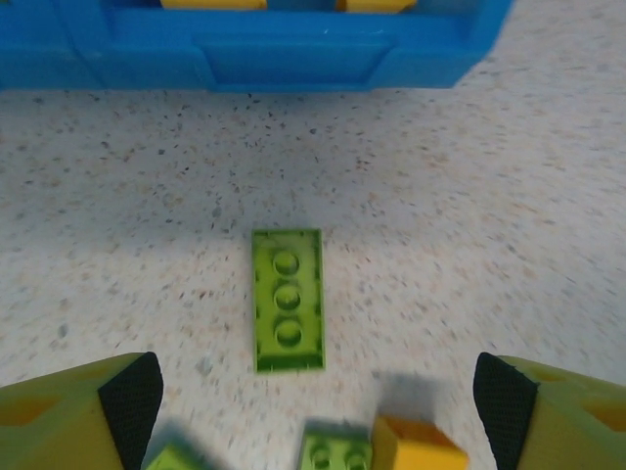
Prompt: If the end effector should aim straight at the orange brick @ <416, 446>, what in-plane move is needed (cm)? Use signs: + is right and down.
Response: [4.1, 7.5]

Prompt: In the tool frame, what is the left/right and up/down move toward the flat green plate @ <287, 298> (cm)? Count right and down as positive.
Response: [-1.5, 3.3]

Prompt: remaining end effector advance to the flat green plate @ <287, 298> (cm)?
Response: 7.5

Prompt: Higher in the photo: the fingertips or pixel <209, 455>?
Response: the fingertips

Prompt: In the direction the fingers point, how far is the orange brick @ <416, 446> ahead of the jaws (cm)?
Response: 3.2

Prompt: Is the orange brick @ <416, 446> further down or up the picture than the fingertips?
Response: down

